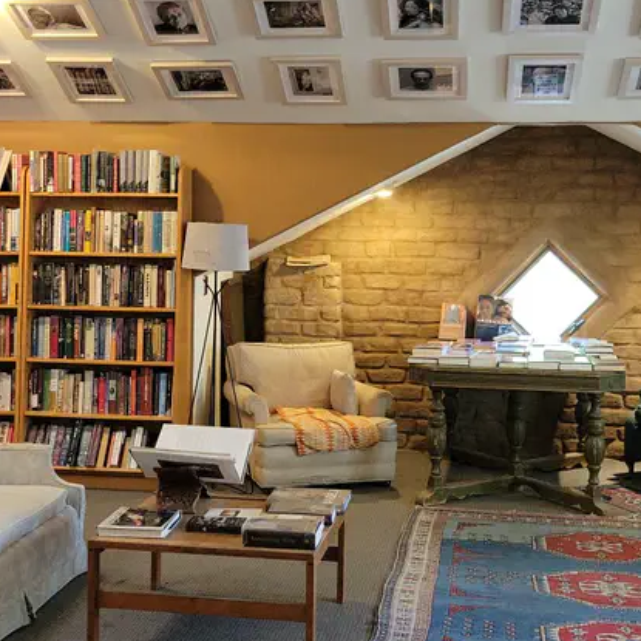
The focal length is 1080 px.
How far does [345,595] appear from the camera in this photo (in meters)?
4.71

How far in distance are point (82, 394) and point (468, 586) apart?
2786 millimetres

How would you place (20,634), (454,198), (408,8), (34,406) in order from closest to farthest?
(20,634)
(408,8)
(34,406)
(454,198)

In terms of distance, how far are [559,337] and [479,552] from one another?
2681 mm

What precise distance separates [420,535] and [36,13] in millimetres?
3466

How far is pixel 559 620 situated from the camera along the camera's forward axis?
4.43m

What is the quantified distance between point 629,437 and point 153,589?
3.61 m

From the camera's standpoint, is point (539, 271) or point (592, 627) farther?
point (539, 271)

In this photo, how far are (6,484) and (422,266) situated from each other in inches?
150

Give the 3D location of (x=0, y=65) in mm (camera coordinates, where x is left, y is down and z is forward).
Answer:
(1891, -1505, 6240)

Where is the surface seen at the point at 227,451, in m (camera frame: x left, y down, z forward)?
(0.37, 0.52, 4.36)

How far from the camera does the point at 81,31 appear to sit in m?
5.88

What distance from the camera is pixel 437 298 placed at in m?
7.83

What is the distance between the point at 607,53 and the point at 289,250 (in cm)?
288

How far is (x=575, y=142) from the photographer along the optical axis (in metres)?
7.62

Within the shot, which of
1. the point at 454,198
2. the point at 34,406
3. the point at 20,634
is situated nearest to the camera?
the point at 20,634

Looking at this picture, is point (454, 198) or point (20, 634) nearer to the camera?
point (20, 634)

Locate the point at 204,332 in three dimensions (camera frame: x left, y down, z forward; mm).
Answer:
(733, 76, 6813)

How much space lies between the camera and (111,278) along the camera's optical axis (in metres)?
6.49

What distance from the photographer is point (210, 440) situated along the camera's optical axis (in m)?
4.44

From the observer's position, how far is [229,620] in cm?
442

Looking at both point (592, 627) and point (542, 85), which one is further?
point (542, 85)

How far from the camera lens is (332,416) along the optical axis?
6715 mm
